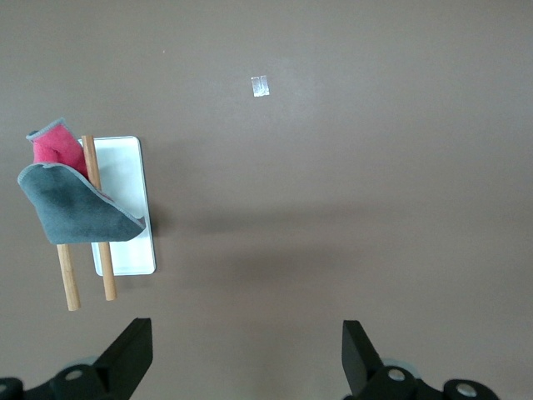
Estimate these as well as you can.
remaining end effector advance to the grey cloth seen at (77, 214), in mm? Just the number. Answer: 257
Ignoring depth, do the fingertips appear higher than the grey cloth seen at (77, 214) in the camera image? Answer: no
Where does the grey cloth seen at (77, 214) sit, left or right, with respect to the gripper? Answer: left
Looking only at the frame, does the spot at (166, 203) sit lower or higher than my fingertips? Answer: higher
